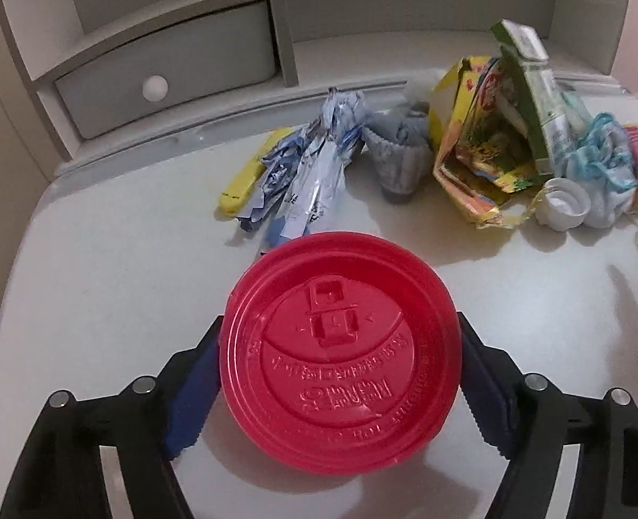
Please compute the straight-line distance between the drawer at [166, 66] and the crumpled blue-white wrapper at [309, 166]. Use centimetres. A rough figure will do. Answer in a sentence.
distance from the drawer at [166, 66] to the crumpled blue-white wrapper at [309, 166] is roughly 20 cm

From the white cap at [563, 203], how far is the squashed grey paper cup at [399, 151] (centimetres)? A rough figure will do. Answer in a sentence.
The white cap at [563, 203] and the squashed grey paper cup at [399, 151] are 10 cm apart.

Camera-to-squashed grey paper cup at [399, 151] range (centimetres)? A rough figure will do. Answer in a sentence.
The distance between the camera and the squashed grey paper cup at [399, 151] comes out to 16 cm.

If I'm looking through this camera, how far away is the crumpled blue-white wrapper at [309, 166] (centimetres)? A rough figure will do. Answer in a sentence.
The depth at the crumpled blue-white wrapper at [309, 166] is 17 cm.

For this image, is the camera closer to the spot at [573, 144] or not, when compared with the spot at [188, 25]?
yep

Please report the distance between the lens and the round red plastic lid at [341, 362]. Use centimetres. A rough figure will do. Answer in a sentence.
The z-distance from the camera to the round red plastic lid at [341, 362] is 9 cm.

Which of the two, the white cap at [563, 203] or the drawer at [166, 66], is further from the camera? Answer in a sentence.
Of the white cap at [563, 203] and the drawer at [166, 66], the one farther from the camera is the drawer.

